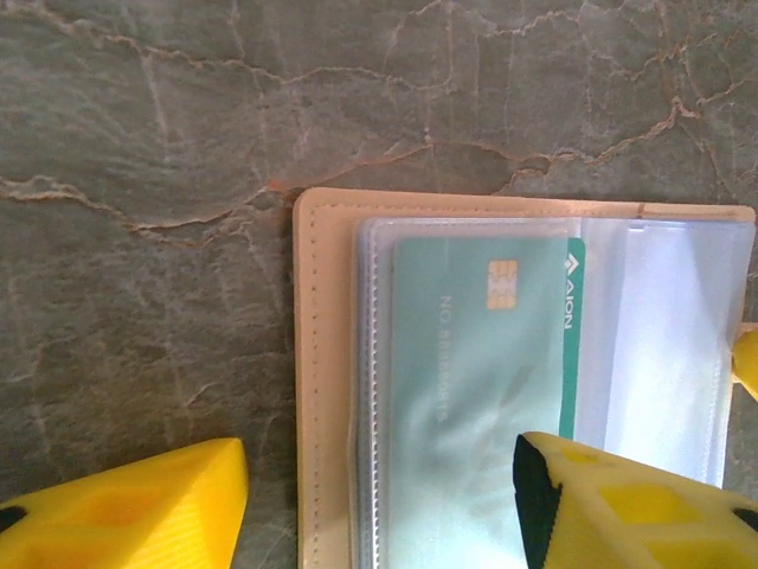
If you start at the teal credit card and move toward the beige cover near <327, 212> in the picture, do you go down or up? up
To place the teal credit card at the beige cover near <327, 212>, which direction across the image would it travel, left or right? left
Does a forward move of 9 mm leave the gripper's fingertips short of the teal credit card? (Y/N) Y
Hey, if I nudge the gripper 12 mm forward, are the fingertips going to end up past the beige cover near <327, 212>? (Y/N) N
